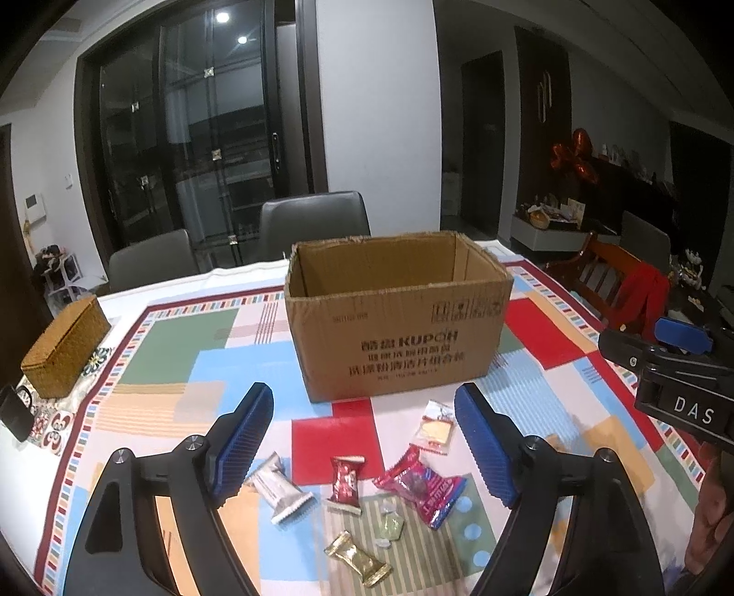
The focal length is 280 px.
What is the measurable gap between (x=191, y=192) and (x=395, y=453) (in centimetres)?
163.3

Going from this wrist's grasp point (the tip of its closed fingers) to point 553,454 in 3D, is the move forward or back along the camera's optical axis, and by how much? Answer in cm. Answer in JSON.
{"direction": "back", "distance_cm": 6.7}

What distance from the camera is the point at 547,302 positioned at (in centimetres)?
47.6

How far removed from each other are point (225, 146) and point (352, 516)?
1593 mm

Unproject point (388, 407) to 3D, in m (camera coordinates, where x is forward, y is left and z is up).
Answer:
(0.318, -0.029, -0.113)

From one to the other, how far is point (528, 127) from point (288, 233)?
2.319m

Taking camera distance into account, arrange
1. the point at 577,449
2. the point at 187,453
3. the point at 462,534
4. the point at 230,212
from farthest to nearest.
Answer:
the point at 230,212
the point at 577,449
the point at 462,534
the point at 187,453

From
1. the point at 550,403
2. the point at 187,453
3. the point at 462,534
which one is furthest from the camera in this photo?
the point at 550,403

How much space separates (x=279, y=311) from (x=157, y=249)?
575 millimetres

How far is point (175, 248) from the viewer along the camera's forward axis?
2.370 feet

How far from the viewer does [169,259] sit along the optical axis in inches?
28.35

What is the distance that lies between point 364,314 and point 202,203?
152.8cm

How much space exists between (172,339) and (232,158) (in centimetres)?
119.6

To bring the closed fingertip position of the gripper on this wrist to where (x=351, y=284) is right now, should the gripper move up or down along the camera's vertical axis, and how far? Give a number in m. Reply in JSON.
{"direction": "up", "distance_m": 0.073}

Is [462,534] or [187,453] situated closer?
[187,453]

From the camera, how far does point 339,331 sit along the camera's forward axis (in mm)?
264

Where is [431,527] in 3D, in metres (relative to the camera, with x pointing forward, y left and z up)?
(0.196, -0.062, -0.196)

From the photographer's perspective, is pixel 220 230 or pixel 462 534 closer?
pixel 462 534

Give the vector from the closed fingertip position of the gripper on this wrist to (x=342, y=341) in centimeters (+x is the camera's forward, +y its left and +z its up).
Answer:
(14.1, 2.0, 0.6)

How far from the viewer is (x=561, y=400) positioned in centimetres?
29.2

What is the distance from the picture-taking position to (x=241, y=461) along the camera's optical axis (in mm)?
75

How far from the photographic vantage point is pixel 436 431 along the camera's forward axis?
0.905 feet

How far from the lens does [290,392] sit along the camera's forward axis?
34.3 centimetres

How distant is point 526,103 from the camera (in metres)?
1.622

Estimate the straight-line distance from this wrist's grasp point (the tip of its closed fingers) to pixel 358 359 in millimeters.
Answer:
159

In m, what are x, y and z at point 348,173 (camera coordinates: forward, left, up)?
(1.258, 0.074, 0.670)
